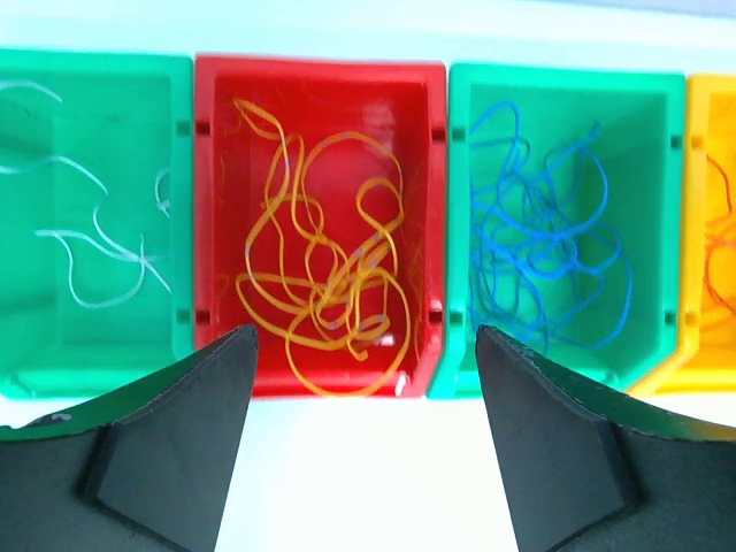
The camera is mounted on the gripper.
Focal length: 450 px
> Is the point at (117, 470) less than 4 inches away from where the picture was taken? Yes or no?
yes
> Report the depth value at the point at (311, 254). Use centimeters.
28.8 centimeters
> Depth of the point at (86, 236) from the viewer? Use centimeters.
28.2 centimeters
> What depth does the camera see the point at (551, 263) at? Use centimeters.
29.6 centimeters
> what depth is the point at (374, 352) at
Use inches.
10.3 inches
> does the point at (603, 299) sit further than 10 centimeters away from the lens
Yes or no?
yes
